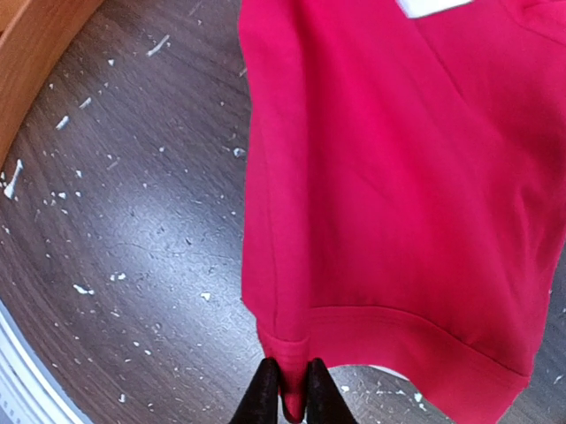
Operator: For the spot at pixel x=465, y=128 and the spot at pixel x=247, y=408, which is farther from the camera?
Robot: the spot at pixel x=465, y=128
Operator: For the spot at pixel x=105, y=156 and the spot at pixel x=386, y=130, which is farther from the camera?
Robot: the spot at pixel x=105, y=156
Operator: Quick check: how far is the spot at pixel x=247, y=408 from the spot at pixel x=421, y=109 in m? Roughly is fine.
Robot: 0.13 m
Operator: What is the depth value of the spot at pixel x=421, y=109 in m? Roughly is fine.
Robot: 0.12 m
